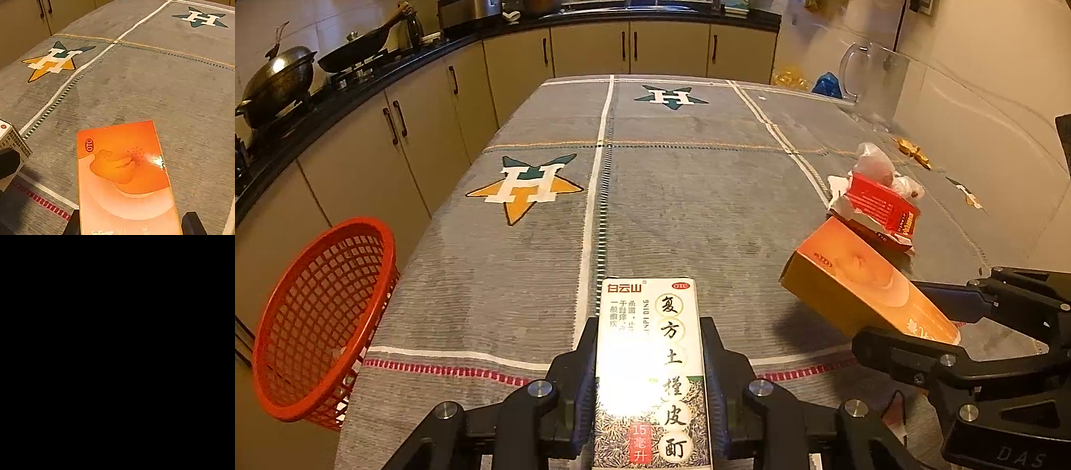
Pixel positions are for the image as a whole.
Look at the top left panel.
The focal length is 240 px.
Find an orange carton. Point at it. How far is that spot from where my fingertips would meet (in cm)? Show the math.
Where the fingertips would meet: pixel (135, 219), depth ≈ 12.9 cm
Orange carton: pixel (130, 208), depth ≈ 10.9 cm
Ahead = object depth − fingertip depth = 10.9 − 12.9 = -2.0 cm
Right of the fingertips ≈ -0.2 cm
Down from the fingertips ≈ -1.1 cm
Distance = √(ahead² + right² + down²) = √((-2.0)² + (-0.2)² + (-1.1)²) = 2.3 cm
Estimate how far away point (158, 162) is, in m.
0.125
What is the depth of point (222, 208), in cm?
16.2
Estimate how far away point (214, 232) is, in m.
0.152
